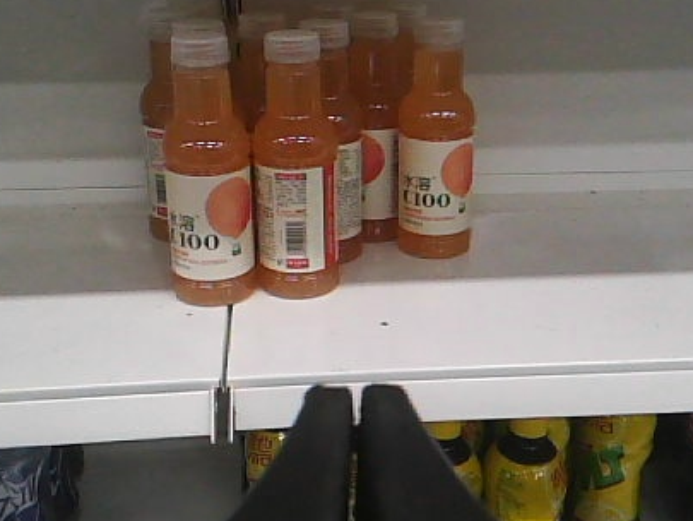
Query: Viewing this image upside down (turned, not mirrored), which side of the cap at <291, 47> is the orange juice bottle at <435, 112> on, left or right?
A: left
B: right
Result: A
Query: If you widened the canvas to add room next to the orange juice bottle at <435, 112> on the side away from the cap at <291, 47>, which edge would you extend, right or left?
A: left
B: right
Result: B
